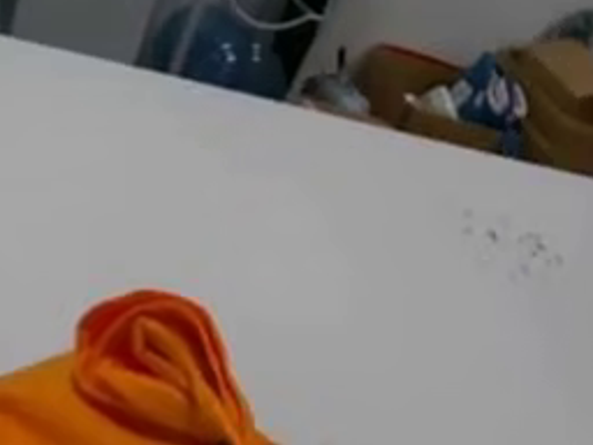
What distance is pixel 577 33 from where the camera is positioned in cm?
260.4

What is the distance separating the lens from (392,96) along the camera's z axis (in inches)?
89.23

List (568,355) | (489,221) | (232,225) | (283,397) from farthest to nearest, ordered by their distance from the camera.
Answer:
(489,221), (568,355), (232,225), (283,397)

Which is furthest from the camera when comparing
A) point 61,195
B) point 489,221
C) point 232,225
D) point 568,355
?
point 489,221

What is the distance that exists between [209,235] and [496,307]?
0.778ft

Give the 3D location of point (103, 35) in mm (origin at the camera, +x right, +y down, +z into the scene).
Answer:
(-437, -416, 1702)

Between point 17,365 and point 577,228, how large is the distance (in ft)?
1.968

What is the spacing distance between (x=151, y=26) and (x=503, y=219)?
1335mm

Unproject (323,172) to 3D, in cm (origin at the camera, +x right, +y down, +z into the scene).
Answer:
(2.0, -4.0, 64.6)

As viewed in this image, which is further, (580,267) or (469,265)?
(580,267)

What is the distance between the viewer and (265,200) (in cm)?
57.3

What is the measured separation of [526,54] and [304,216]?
2110 mm

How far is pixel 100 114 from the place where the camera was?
1.851 ft

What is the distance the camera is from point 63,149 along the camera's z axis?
0.511 meters

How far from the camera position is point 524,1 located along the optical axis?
252.8 centimetres

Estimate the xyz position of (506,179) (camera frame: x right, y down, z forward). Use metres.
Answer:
(0.208, -0.041, 0.804)

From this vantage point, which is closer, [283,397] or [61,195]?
[283,397]

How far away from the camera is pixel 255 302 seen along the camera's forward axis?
0.476m

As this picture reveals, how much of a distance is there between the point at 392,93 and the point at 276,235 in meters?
1.784

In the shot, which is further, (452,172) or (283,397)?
(452,172)

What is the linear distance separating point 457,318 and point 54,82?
348mm

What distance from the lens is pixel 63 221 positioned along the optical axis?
1.488 ft

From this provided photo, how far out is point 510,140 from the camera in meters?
2.329
